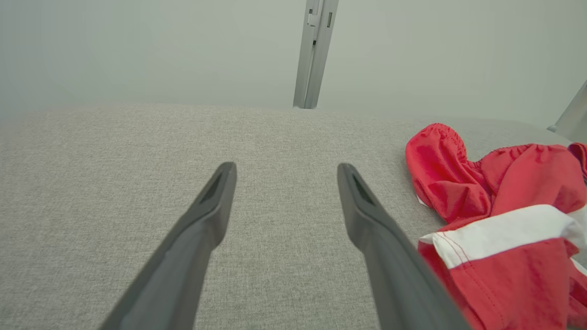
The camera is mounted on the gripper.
**Which is farther from the spot the photo was taken from, the surface at (47,102) or the surface at (461,216)?**
surface at (47,102)

**What's the camera-distance offset of the surface at (71,40) beyond the surface at (425,165) in centimetres? Roughly is fine. Digits only.**
26

**Quick one: the surface at (551,88) or the surface at (216,77), which is farther out from the camera?**
surface at (551,88)

**The surface at (103,74) is how far from the camera in centimetres? Roughly is fine. Digits only.**
63

**Based on this photo, what's the distance between the surface at (103,74) and the surface at (71,40) in centimetres? Roughly is fine. Digits only.**
10

